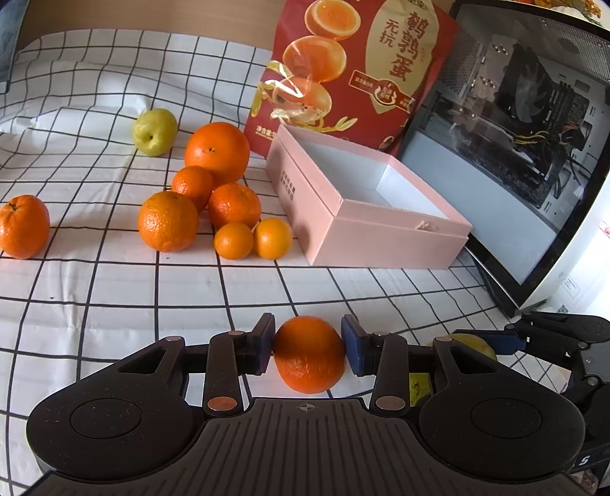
How much distance separates the camera from pixel 375,105? 37.4 centimeters
Going by depth from the camera, is pixel 274,439 the nearer one relative to pixel 419,103? yes
Depth ordering question: pixel 450,456 in front of pixel 354,251 relative to the camera? yes
